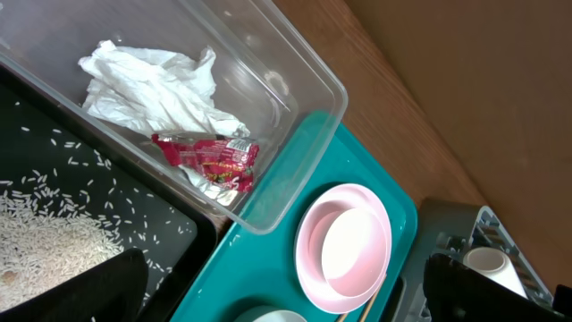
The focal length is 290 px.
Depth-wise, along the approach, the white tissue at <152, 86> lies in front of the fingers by 20 cm.
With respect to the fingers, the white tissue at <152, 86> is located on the left.
